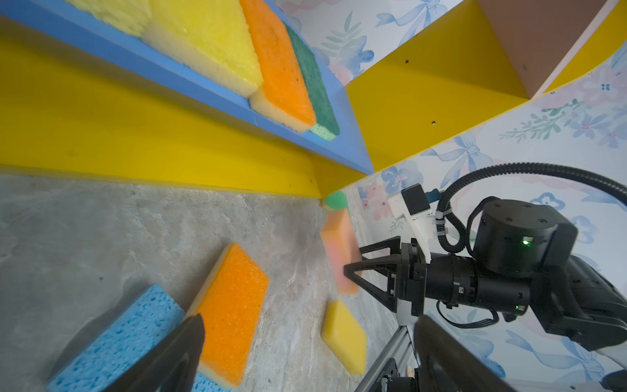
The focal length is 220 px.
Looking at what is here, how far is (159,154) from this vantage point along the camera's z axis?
0.236 metres

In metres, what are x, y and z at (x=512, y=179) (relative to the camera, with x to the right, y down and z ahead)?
(0.587, -0.060, 0.627)

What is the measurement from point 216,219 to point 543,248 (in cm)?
35.7

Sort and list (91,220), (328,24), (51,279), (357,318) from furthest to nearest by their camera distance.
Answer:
(328,24) > (357,318) > (91,220) > (51,279)

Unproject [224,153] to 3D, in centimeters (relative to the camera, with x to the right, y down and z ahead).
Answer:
(-11.9, -6.3, 31.0)

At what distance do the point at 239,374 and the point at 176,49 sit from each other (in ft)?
0.792

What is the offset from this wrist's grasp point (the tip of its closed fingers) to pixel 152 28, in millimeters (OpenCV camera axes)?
(-74, -129, 12)

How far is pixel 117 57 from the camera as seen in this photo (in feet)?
0.346

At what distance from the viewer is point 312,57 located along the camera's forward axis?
0.284 m

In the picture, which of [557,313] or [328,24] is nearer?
[557,313]

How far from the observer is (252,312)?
24.6 cm

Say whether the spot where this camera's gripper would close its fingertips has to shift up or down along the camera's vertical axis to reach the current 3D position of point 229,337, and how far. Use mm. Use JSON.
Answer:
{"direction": "down", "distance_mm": 70}

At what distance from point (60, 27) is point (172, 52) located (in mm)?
41

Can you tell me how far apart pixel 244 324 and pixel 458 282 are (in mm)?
252

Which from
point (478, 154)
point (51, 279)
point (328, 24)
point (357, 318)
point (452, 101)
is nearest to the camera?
point (51, 279)

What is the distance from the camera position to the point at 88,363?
0.146m

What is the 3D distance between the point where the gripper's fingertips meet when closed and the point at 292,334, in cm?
26.2

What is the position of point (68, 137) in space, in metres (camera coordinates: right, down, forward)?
(-0.195, -0.049, 0.178)

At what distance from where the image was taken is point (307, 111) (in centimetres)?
20.7

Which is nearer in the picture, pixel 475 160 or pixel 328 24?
pixel 328 24

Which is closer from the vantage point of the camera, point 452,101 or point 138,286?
point 138,286

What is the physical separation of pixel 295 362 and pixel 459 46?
1.795 ft

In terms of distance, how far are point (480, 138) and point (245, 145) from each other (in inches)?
28.83

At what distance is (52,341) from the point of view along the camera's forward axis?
5.78 inches

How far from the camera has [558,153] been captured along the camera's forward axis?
58.1cm

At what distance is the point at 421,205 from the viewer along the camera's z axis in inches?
10.76

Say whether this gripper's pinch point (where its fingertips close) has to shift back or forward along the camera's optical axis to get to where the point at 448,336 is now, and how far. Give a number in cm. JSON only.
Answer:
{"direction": "back", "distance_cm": 1.7}
